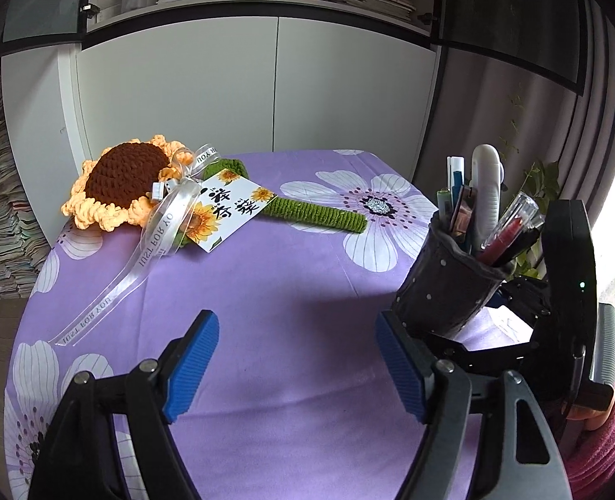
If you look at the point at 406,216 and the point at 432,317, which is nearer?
the point at 432,317

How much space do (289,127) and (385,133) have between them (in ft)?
1.028

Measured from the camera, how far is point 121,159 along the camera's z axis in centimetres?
24.4

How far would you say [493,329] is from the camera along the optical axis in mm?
199

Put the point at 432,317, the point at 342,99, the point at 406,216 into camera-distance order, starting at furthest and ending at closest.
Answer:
the point at 342,99 → the point at 406,216 → the point at 432,317

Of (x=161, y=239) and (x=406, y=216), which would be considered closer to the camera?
(x=161, y=239)

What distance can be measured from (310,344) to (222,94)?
58.8cm

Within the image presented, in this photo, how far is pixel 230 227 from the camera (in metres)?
0.247

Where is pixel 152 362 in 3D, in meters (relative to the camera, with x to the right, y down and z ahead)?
(-0.050, 0.037, 0.066)

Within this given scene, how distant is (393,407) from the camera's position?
14.9 centimetres

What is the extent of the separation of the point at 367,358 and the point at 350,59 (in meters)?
0.691

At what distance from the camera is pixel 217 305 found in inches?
7.98

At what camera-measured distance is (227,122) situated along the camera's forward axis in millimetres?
563

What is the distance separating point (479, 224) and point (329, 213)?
176mm

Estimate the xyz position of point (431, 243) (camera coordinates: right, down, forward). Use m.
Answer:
(0.080, -0.004, 0.152)

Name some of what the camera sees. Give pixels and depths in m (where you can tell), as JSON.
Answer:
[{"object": "clear ribbon", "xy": [132, 267]}, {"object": "cup", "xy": [445, 292], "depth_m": 0.148}, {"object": "green stem", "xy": [316, 215], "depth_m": 0.284}, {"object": "white card", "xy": [228, 212], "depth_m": 0.260}]

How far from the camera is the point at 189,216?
0.766ft

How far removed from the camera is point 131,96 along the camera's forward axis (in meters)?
0.417
